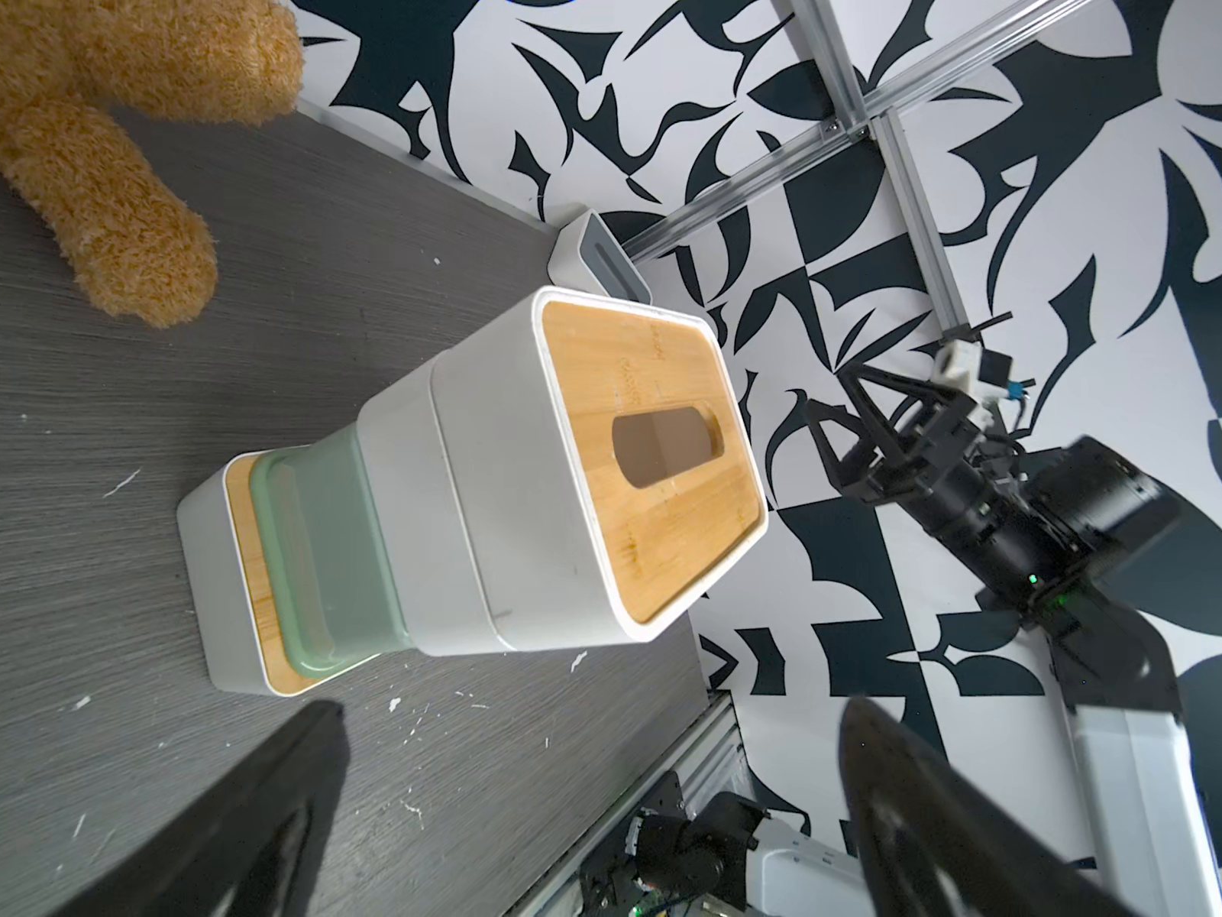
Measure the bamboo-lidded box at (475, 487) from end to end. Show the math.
True size ≈ 34.9 cm
Opposite edges: (184, 544), (745, 435)
Size in pixels = √((745 - 184)² + (544 - 435)²) = 571 px
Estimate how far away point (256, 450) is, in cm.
38.6
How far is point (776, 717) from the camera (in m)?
0.81
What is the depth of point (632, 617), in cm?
17.2
